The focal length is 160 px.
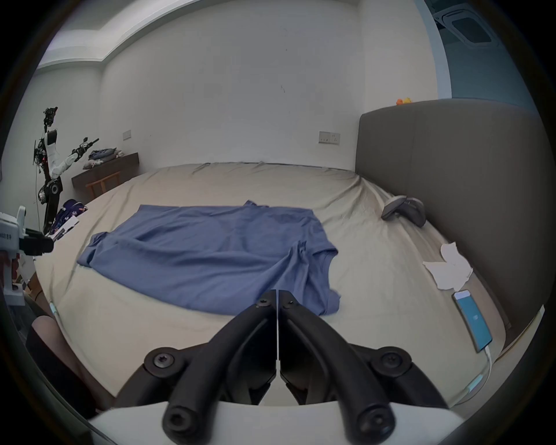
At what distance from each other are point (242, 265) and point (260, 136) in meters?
1.192

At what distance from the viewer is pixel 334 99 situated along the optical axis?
100.2cm

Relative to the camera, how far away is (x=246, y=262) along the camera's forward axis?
0.301 meters

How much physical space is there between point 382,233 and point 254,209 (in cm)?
38.8

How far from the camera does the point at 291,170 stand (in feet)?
3.479

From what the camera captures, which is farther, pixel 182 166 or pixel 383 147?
pixel 182 166

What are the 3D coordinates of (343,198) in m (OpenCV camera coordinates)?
(0.260, -0.097, 0.620)

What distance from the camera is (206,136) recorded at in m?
1.207

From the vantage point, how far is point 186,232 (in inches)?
15.53

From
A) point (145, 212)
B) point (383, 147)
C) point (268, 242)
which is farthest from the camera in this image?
point (383, 147)

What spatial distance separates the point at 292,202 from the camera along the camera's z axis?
57.9 centimetres

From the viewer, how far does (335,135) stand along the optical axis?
3.764ft

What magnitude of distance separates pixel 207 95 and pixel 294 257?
4.851 ft

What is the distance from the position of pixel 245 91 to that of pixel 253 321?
1.465m

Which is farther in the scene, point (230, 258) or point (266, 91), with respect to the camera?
point (266, 91)

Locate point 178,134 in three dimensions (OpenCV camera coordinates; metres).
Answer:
(-0.912, -0.812, 1.191)

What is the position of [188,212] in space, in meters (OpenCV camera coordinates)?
(-0.292, -0.034, 0.489)

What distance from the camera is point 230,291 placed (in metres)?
0.246

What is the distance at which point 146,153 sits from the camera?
1.275 metres

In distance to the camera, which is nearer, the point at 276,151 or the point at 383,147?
the point at 383,147

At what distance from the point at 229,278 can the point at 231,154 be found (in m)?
1.257

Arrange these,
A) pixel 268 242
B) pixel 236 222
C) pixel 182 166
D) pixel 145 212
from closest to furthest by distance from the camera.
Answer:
pixel 268 242, pixel 236 222, pixel 145 212, pixel 182 166

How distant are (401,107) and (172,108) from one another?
5.686ft
